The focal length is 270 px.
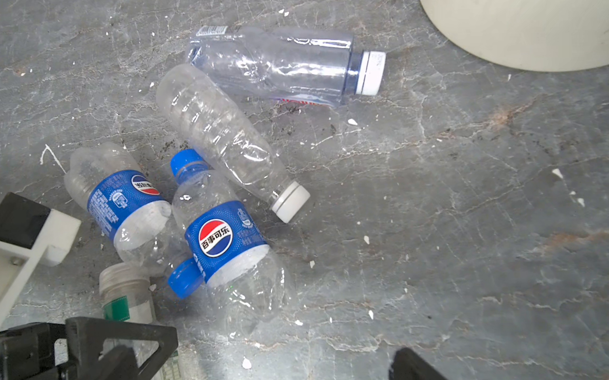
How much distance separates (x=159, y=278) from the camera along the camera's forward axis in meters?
0.24

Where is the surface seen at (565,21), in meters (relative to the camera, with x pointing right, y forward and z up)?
(0.177, 0.225, 0.108)

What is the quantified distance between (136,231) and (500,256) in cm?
28.8

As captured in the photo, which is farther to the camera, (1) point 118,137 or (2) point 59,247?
(1) point 118,137

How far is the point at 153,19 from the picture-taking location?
327 millimetres

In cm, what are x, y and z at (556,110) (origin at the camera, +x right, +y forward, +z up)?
(20.1, 25.9, 5.9)

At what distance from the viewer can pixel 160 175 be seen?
26.8 centimetres

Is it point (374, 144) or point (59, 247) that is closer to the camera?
point (59, 247)

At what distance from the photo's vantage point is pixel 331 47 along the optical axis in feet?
0.76

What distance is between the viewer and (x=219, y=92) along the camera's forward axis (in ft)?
0.74

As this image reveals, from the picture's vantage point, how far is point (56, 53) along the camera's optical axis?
0.33m

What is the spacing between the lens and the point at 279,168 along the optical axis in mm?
220

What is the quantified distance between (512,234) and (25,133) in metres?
0.53

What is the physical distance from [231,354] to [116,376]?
0.570 ft

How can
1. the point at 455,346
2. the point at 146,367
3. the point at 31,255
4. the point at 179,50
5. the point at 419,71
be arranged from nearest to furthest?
1. the point at 146,367
2. the point at 31,255
3. the point at 455,346
4. the point at 419,71
5. the point at 179,50

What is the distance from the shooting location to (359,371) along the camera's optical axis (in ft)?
0.69

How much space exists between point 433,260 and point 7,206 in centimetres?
30.4
